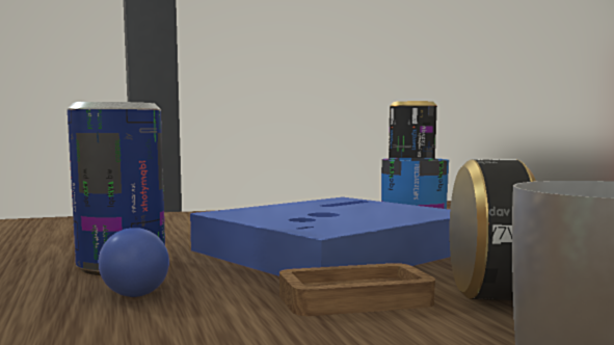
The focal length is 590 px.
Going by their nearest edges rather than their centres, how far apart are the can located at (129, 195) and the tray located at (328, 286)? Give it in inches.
approximately 4 inches
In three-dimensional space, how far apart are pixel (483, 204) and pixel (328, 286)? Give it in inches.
approximately 4 inches
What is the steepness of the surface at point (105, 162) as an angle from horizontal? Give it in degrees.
approximately 90°
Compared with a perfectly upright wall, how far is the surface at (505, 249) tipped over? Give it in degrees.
approximately 6°
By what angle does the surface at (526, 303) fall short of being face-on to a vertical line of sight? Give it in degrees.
approximately 85°
